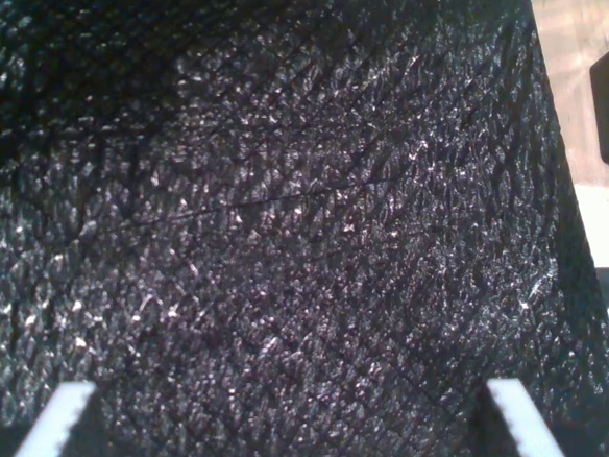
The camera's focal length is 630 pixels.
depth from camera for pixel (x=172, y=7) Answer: 0.272 metres
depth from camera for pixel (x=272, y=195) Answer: 0.249 metres
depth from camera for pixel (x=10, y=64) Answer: 0.249 metres
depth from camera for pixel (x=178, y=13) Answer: 0.272 metres
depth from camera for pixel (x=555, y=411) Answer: 0.244 metres
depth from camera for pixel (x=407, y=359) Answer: 0.238 metres
